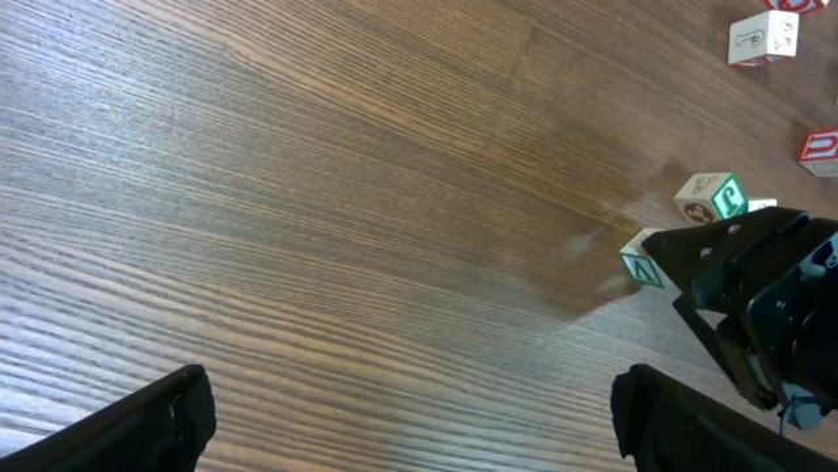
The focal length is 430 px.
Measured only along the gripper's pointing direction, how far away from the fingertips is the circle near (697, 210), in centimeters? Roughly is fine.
22 cm.
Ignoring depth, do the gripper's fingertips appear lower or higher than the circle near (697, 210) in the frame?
Lower.
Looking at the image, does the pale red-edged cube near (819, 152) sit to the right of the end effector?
Yes.
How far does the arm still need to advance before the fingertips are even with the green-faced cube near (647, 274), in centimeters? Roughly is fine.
19 cm.
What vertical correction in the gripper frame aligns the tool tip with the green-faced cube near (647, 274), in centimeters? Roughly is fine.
9 cm down.
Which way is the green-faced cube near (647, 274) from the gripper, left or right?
Right.
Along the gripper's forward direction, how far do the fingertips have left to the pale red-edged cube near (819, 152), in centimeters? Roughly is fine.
28 cm.
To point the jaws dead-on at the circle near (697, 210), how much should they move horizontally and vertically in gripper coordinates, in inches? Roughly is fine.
8 in right / 2 in down.
